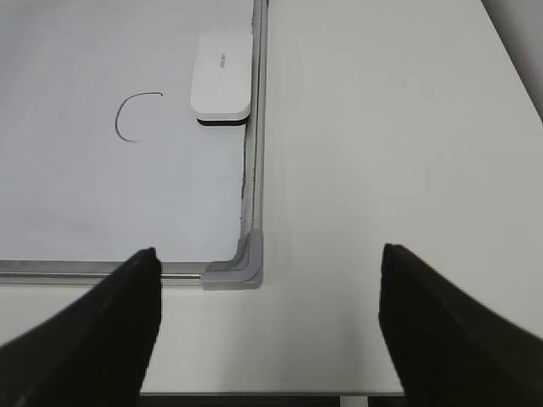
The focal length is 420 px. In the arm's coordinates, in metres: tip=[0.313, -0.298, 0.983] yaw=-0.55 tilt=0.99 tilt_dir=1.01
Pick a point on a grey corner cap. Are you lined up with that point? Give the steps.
Grey corner cap: at (240, 273)
Spot straight below the gripper: (260, 381)
Error right in the image: about -0.016 m
Error up in the image: about 0.074 m
Image right, in the arm's axes = (cos(yaw), sin(yaw)) = (cos(-0.55), sin(-0.55)) = (0.853, -0.523)
Image up, in the arm's axes = (-sin(yaw), cos(yaw)) = (0.523, 0.853)
Move = error right * image right + error up * image up = -0.016 * (0.853, -0.523) + 0.074 * (0.523, 0.853) = (0.025, 0.071) m
Target = tip + move = (0.313, -0.298) + (0.025, 0.071) = (0.338, -0.227) m
Length of the move = sqrt(0.025^2 + 0.071^2) = 0.075 m
Lined up (within 0.02 m)? 0.075 >= 0.02, so no
